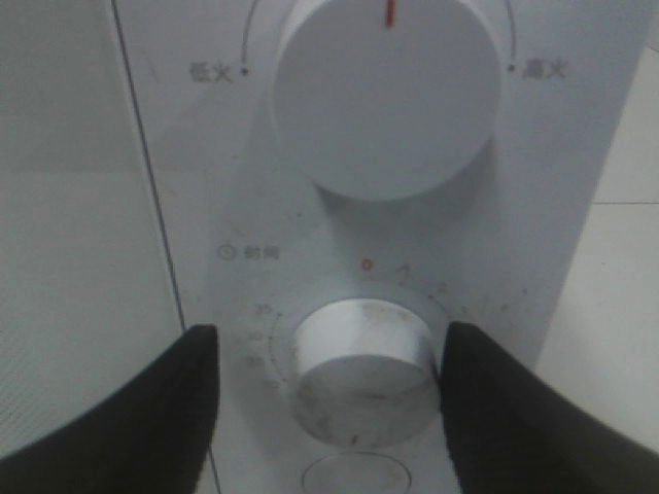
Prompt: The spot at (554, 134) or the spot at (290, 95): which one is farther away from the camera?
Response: The spot at (554, 134)

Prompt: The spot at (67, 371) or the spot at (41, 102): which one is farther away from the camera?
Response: The spot at (67, 371)

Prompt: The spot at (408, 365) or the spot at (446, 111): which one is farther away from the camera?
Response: The spot at (408, 365)

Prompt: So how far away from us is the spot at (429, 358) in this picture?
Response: About 120mm

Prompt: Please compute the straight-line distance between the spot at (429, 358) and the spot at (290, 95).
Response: About 71mm

